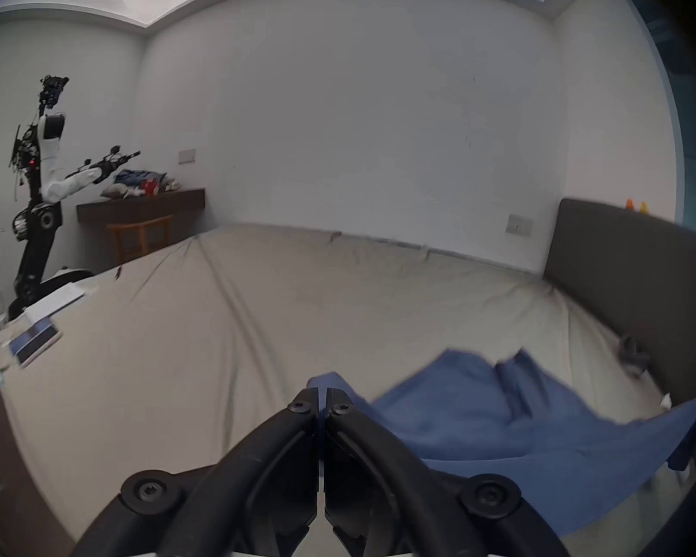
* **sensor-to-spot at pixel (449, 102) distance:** 1.036 metres
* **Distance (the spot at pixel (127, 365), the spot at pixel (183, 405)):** 0.161 metres
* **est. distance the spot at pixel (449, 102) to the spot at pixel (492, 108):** 0.253 metres
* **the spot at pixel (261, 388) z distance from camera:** 0.339 metres
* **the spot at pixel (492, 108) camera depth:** 0.991 metres
